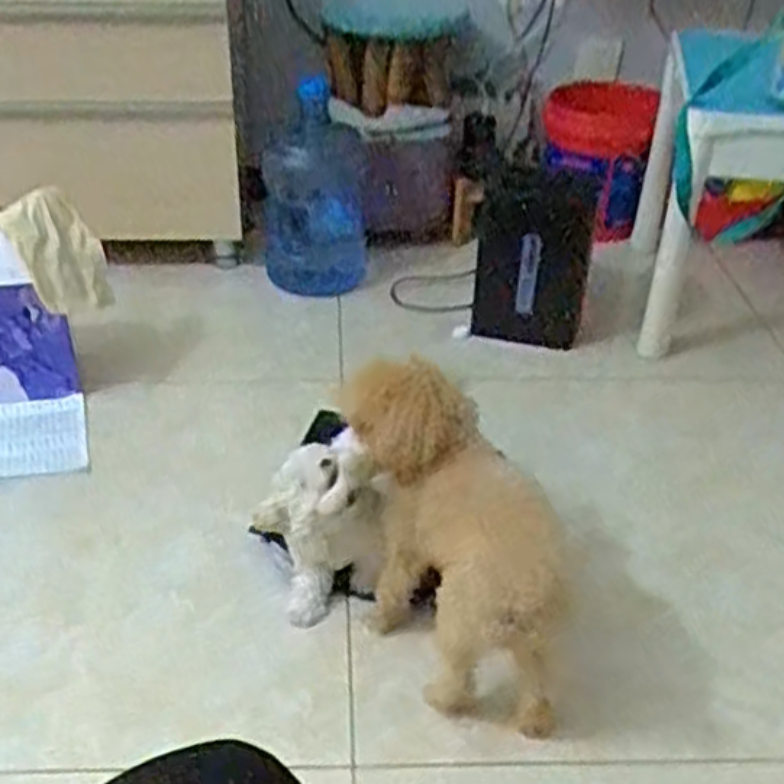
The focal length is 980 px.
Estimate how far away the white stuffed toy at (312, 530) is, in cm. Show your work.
Opposite edges: (317, 412), (316, 622)
True span ≈ 25.9 cm
Span in the image = √((317 − 316)² + (622 − 412)²) = 210 px
Depth = focal length × true span / span in the image = 980 × 25.9 / 210 = 120.9 cm
